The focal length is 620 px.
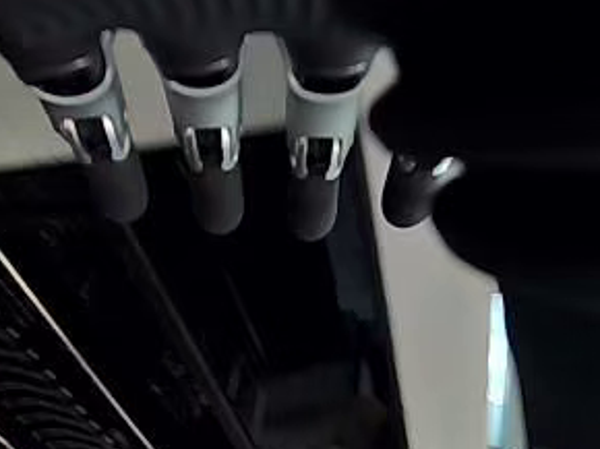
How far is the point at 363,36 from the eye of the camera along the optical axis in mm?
81

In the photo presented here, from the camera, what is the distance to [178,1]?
0.282ft

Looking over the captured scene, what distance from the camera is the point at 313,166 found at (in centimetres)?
16.7

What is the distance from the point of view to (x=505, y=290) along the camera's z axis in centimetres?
7.6

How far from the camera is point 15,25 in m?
0.090

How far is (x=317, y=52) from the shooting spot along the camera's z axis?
0.406 feet

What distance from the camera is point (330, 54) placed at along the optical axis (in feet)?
0.403
